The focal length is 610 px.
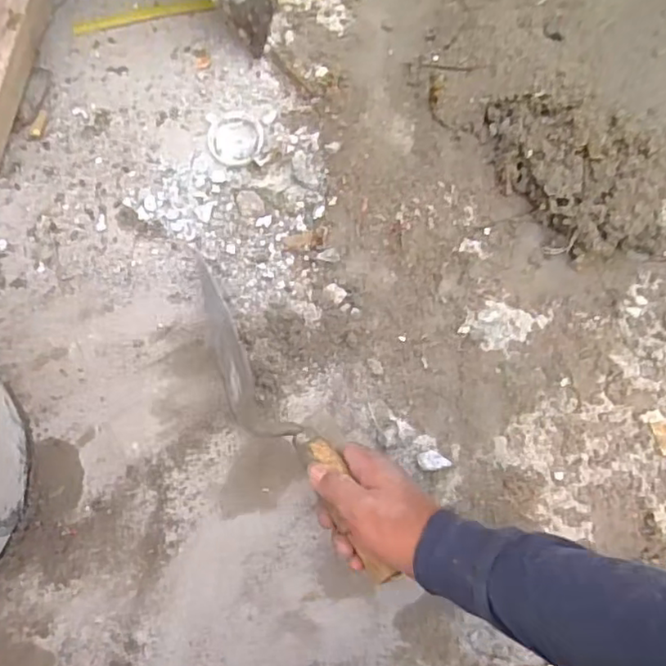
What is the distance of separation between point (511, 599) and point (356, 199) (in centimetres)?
37.3

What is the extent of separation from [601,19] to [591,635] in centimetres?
55.1

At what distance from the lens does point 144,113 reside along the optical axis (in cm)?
59.6

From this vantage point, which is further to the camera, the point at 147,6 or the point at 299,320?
the point at 147,6

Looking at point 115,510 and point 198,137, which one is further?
point 198,137

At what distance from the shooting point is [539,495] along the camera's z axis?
541 mm

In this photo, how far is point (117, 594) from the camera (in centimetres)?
49.4

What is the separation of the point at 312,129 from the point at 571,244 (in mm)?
253

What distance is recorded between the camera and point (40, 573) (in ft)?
1.618

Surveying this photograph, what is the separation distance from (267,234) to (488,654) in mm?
423

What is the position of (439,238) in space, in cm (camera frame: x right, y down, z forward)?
(9.2, -7.8, 59.1)

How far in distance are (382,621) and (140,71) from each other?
0.547 meters

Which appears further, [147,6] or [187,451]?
[147,6]

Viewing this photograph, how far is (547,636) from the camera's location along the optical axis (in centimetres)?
34.9

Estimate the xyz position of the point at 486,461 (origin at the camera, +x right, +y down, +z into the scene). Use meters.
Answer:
(0.134, 0.117, 0.545)

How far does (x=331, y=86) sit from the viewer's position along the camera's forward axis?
0.614 m

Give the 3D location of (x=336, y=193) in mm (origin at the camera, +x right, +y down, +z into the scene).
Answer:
(-1, -119, 591)

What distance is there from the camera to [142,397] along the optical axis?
0.538 metres

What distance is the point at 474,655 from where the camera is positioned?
0.504 meters

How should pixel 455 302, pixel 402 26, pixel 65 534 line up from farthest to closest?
pixel 402 26 → pixel 455 302 → pixel 65 534

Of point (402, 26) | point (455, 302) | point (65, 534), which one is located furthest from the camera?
point (402, 26)

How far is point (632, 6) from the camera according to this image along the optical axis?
64.8cm

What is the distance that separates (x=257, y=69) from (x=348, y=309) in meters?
0.238
